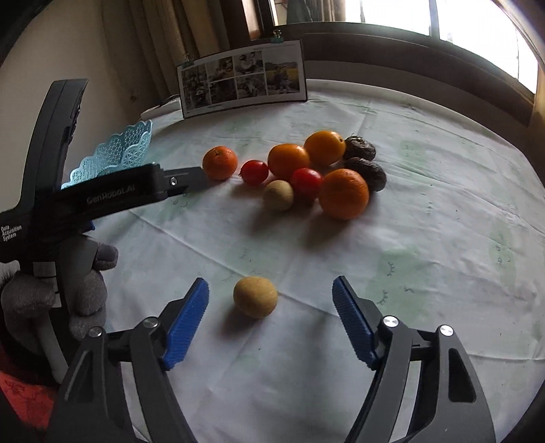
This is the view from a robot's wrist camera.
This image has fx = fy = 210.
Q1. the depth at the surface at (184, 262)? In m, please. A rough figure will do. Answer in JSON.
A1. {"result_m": 0.16}

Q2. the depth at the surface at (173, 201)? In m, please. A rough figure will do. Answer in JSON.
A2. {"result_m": 0.21}

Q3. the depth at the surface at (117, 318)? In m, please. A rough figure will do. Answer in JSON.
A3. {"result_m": 0.13}

